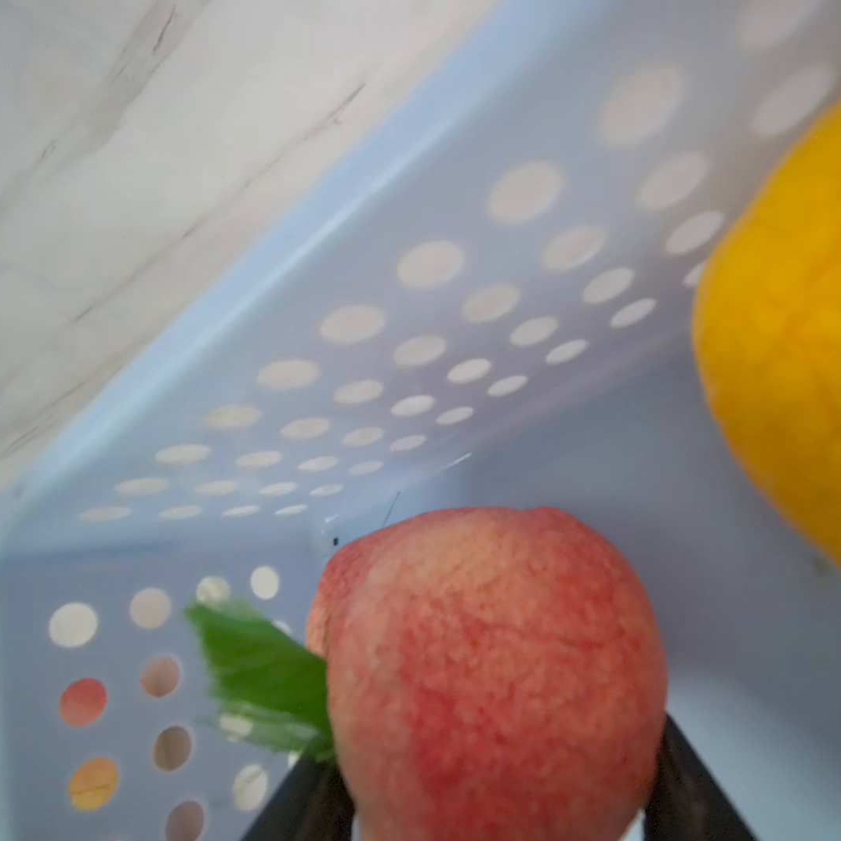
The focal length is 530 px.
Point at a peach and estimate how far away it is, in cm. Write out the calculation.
Pixel: (480, 628)
Endpoints: (338, 754), (665, 671)
Apparent span = sqrt((665 - 338)**2 + (754 - 671)**2) = 337 px
Real span ~ 4.6 cm
Depth = focal length * real span / apparent span = 530 * 4.6 / 337 = 7.2 cm
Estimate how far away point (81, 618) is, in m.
0.11
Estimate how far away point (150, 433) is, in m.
0.08
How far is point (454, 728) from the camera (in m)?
0.06
